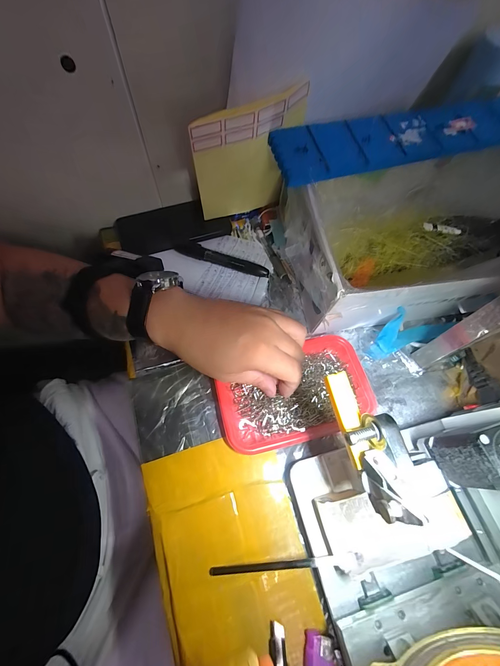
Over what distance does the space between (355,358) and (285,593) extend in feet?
0.787

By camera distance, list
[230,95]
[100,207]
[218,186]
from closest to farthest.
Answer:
[230,95] < [218,186] < [100,207]

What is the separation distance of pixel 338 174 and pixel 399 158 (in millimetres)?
70

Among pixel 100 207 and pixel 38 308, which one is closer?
pixel 38 308

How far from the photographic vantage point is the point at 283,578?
231 mm

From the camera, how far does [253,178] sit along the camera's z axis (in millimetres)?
355

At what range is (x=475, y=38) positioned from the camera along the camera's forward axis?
33.9 centimetres

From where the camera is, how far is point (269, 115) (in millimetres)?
277

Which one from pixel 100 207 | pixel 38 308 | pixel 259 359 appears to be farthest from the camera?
pixel 100 207

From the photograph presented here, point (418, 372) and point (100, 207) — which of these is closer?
point (418, 372)

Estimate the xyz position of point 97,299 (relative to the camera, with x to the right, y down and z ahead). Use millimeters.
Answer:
(-151, -31, 259)

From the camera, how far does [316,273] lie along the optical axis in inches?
10.74

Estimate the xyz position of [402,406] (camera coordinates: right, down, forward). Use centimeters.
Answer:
(17.9, 8.9, 31.3)

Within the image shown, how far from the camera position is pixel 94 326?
26.4cm

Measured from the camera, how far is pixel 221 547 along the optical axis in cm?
23.6

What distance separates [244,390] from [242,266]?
0.573 ft

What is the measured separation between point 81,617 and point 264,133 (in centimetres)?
59.5

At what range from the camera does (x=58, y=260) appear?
0.953 ft

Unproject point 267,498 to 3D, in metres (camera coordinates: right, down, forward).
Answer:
(0.017, 0.167, 0.258)

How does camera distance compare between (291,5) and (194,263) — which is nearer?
(291,5)

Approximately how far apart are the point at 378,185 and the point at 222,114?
0.256 meters

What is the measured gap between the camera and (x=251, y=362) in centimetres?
22.7
